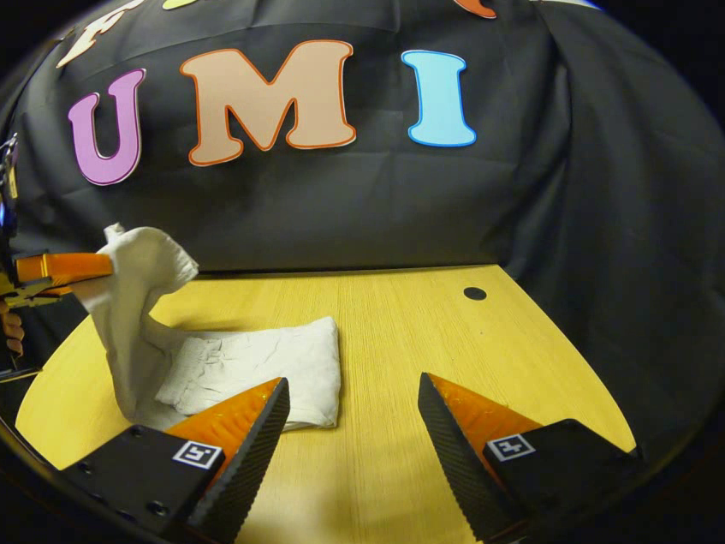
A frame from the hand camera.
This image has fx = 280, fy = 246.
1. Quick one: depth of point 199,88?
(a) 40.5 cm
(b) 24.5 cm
(a)
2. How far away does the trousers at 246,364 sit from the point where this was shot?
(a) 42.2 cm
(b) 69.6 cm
(a)
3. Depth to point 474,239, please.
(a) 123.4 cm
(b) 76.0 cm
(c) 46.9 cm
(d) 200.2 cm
(b)
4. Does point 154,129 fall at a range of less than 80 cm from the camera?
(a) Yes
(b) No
(a)
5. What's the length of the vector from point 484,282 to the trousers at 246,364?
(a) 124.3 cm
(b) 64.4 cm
(b)
